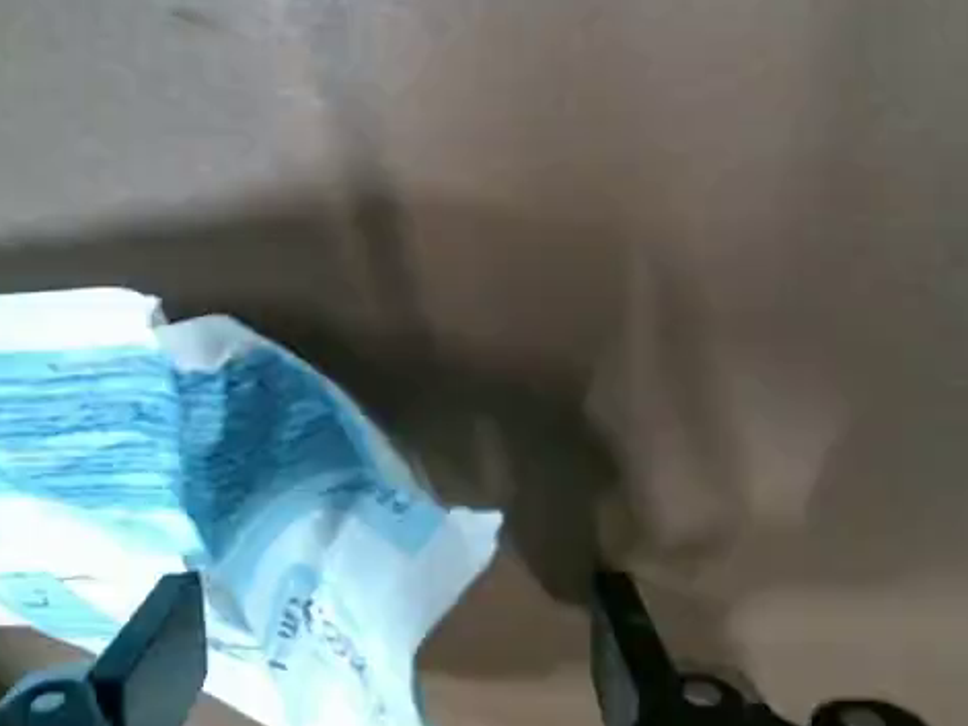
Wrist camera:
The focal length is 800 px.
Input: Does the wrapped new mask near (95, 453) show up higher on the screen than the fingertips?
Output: Yes.
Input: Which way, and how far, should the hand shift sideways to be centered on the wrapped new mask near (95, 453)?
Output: 48 millimeters to the left, more or less.
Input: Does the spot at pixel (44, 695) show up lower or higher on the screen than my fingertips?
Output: In the image, the spot at pixel (44, 695) appears lower than the fingertips.
